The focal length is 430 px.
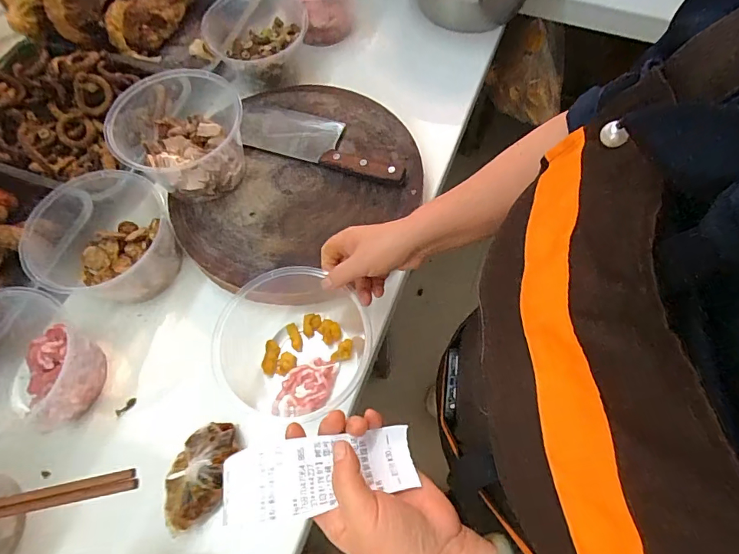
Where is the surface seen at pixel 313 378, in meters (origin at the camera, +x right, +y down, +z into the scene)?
(-0.069, 0.125, 0.543)

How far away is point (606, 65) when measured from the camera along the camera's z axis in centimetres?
108.4

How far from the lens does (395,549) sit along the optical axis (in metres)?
0.28

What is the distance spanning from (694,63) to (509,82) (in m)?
1.01

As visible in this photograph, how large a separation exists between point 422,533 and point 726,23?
0.32m

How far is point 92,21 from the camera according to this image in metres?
0.74

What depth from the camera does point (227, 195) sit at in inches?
24.51

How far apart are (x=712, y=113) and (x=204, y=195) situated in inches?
22.41

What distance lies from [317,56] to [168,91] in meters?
0.28

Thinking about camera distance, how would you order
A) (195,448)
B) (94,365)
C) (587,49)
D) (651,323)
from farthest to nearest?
(587,49) > (94,365) > (195,448) > (651,323)

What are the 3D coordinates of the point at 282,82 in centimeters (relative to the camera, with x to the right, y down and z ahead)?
(-14.7, -33.1, 71.9)

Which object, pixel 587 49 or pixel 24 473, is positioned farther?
pixel 587 49

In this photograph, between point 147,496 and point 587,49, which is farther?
point 587,49

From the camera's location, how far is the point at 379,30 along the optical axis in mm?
805

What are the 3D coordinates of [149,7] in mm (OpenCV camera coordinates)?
(-402, -496, 779)

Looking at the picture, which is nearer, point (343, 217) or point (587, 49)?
point (343, 217)

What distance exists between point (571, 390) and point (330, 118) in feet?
1.92

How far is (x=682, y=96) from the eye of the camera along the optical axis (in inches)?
7.39

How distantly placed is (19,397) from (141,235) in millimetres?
249

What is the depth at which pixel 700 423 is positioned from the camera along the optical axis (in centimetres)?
16.1

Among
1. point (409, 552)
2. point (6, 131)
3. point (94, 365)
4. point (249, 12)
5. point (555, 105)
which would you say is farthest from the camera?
point (555, 105)

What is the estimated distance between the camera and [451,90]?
90.8cm

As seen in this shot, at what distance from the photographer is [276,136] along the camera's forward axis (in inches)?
26.34
